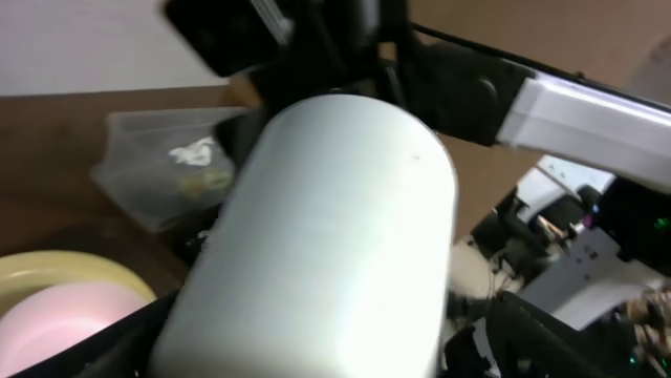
(1) Along the approach direction, how far is the yellow plate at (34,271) past the fingertips?
Solution: about 7.6 inches
(2) Is the yellow plate on the gripper's right or left side?
Solution: left
